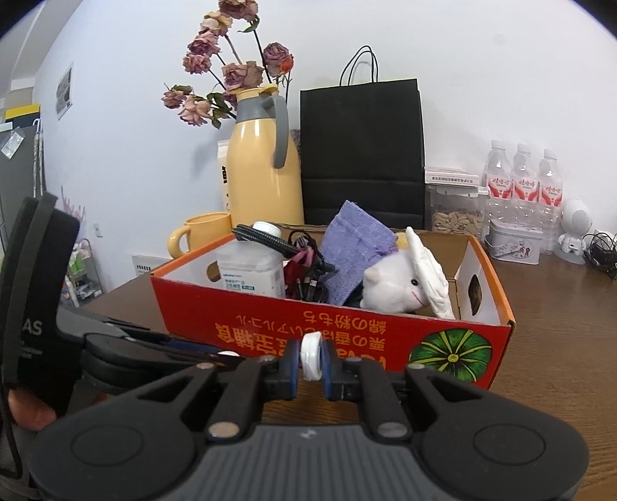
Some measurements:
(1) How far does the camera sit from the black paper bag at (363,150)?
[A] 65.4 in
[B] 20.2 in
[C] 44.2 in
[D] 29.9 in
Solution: [B] 20.2 in
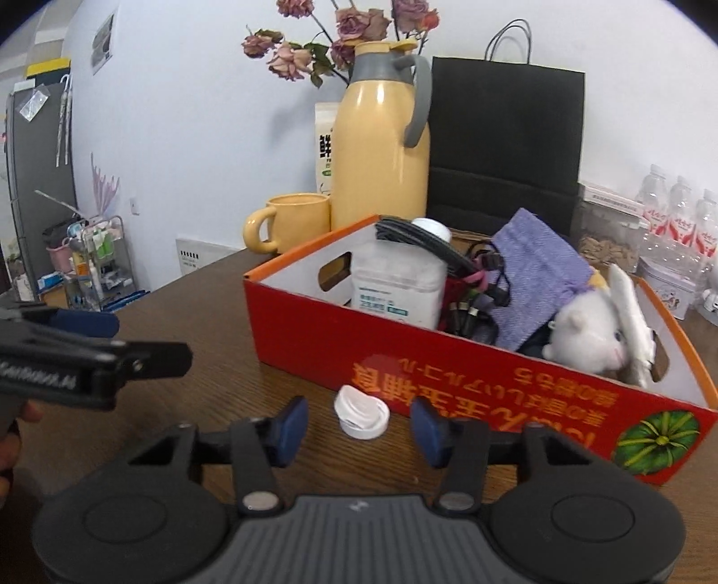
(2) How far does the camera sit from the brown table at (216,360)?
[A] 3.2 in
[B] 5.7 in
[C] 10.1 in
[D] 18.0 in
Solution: [C] 10.1 in
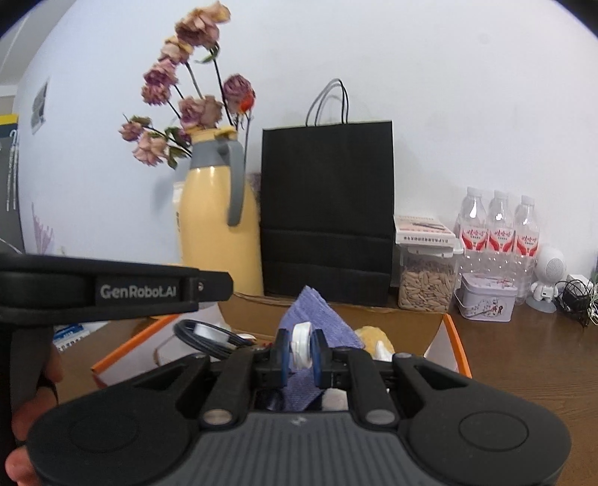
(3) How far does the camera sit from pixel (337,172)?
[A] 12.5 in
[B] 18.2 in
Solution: [B] 18.2 in
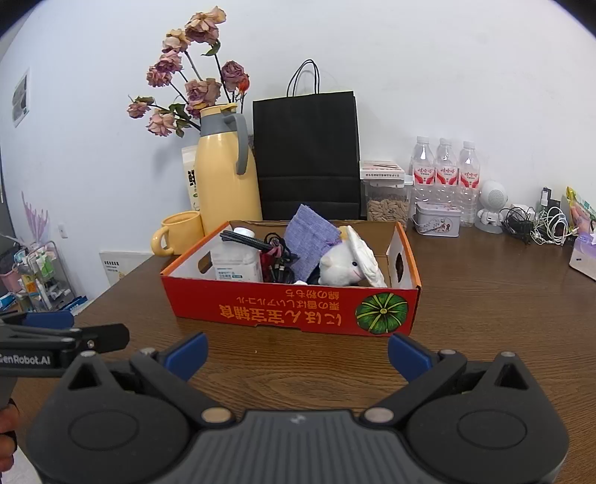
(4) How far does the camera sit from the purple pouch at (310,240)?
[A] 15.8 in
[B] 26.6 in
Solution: [A] 15.8 in
